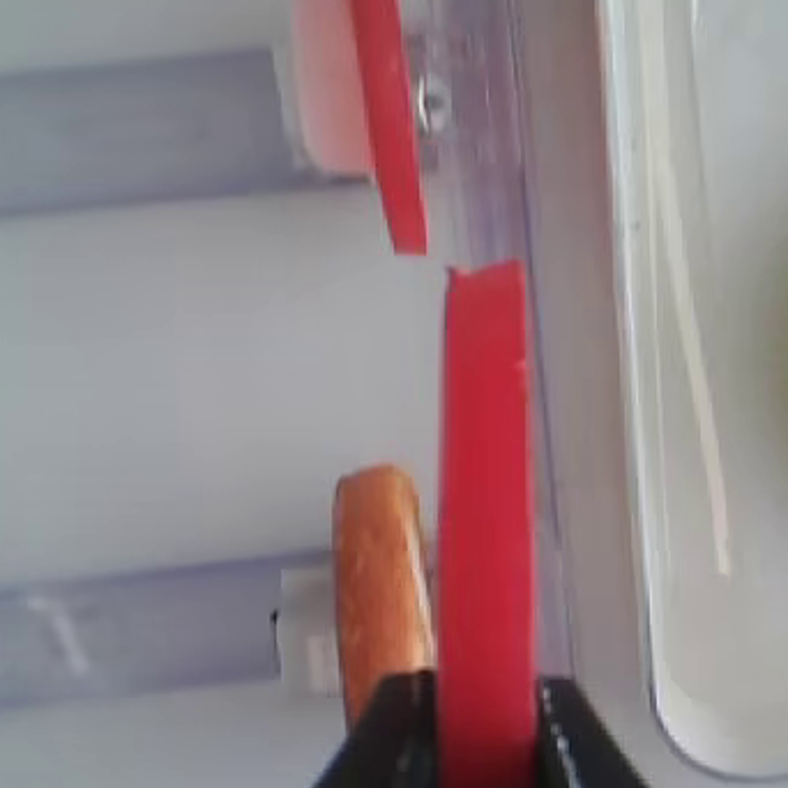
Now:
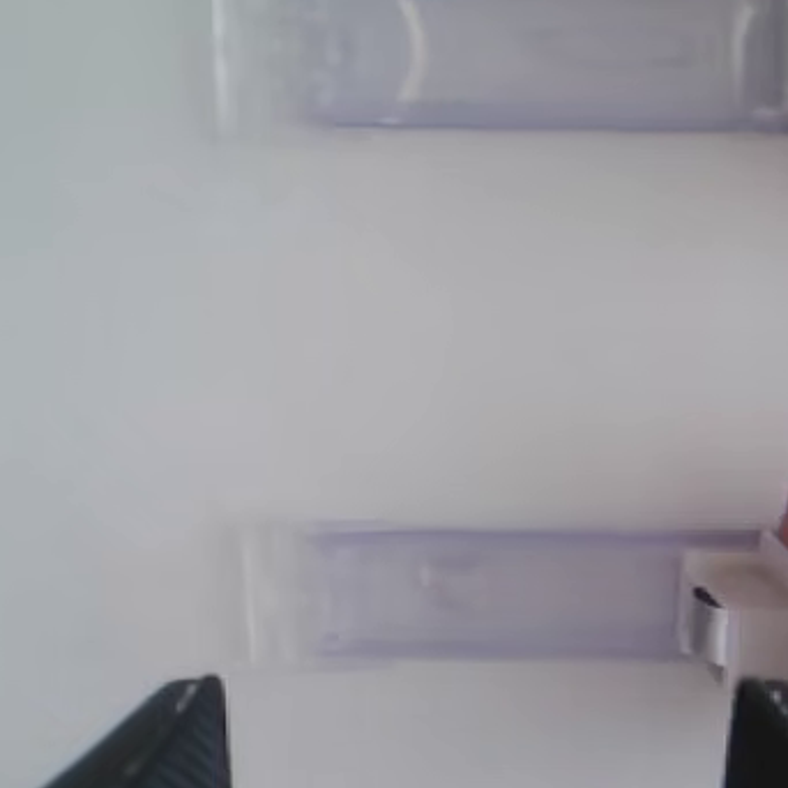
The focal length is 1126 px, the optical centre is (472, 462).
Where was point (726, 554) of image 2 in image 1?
[312, 571]
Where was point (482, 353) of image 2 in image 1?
[57, 418]
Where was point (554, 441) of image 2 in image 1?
[139, 490]
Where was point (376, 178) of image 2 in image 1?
out of view
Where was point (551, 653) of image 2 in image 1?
[170, 684]
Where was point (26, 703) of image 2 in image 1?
out of view
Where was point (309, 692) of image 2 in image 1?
out of view
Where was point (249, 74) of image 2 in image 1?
out of view
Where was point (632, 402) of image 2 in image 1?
[205, 446]
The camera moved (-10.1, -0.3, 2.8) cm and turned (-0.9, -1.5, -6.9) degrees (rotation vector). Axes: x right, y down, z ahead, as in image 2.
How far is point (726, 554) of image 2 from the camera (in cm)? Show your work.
Match in image 1: (312, 571)
Lens distortion: small
With the camera's turn undone = (312, 571) rotated by (0.9, 1.5, 6.9) degrees = (331, 535)
Shift in x = 331 - 726 = -395 px
Pixels from centre = 331 - 472 = -141 px
Depth = (focal length × move right - pixels from centre × move ahead) / shift = (1126 × (-10.1) - (-141) × 2.8) / (-395) = (-11372.6 - (-394.8)) / (-395) = -10977.8 / (-395) = 27.8 cm
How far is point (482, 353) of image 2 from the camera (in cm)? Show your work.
Match in image 1: (57, 418)
Lens distortion: small
With the camera's turn undone = (57, 418) rotated by (0.9, 1.5, 6.9) degrees = (99, 353)
Shift in x = 99 - 482 = -383 px
Pixels from centre = 99 - 472 = -373 px
Depth = (focal length × move right - pixels from centre × move ahead) / shift = (1126 × (-10.1) - (-373) × 2.8) / (-383) = (-11372.6 - (-1044.4)) / (-383) = -10328.2 / (-383) = 27.0 cm
